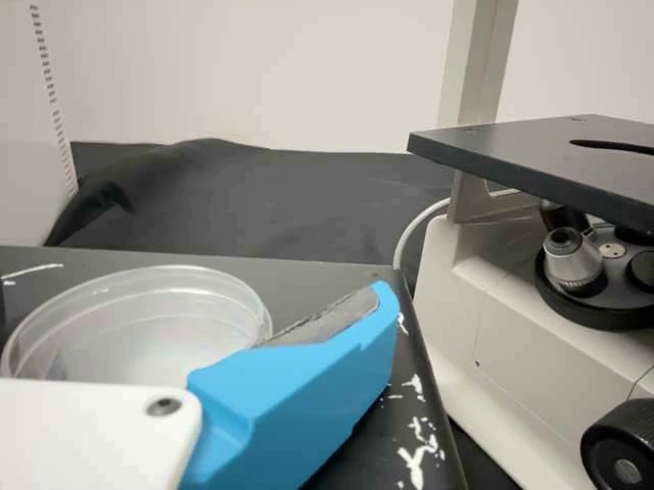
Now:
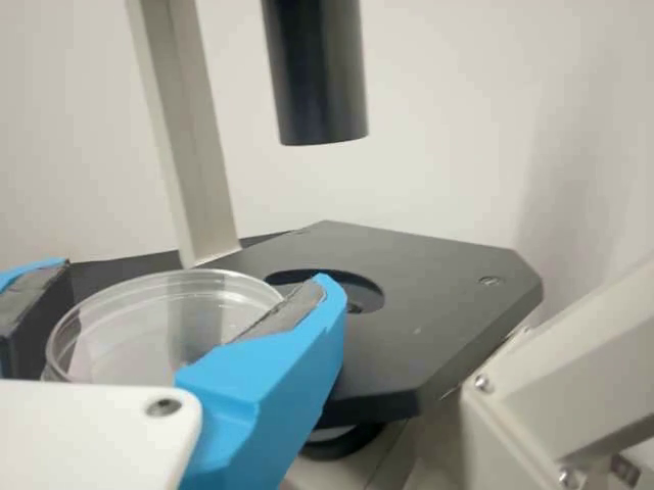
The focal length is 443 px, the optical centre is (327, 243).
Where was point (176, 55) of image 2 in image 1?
out of view
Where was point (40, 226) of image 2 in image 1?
[221, 104]
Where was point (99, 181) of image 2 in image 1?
[280, 69]
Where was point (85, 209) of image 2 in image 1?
[262, 95]
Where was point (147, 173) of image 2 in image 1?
[324, 68]
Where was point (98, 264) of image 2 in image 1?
[264, 150]
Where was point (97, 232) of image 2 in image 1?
[268, 120]
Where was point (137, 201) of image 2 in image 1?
[309, 96]
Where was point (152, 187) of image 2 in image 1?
[326, 84]
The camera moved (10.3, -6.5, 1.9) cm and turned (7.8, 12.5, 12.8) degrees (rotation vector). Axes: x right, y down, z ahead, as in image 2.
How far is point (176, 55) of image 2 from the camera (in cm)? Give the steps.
In image 1: out of view, so can't triangulate
Depth by eye ≈ 29.9 cm
